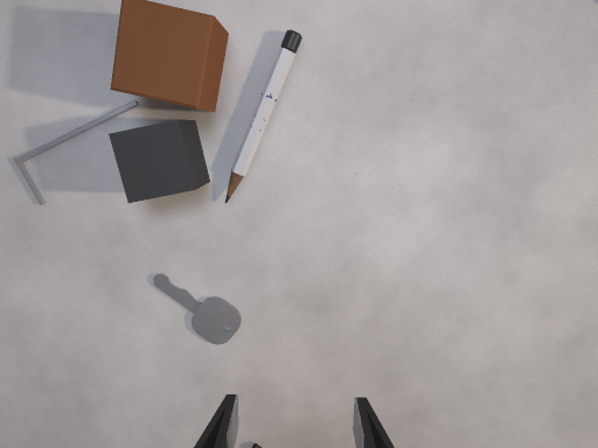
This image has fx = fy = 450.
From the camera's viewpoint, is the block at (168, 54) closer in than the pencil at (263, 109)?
Yep
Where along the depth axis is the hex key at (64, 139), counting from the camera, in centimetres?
24.0 centimetres
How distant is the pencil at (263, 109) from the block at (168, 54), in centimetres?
5.4 centimetres
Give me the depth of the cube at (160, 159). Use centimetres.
21.1 centimetres
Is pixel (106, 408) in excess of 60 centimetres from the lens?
Nope
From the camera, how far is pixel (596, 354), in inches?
10.4 inches
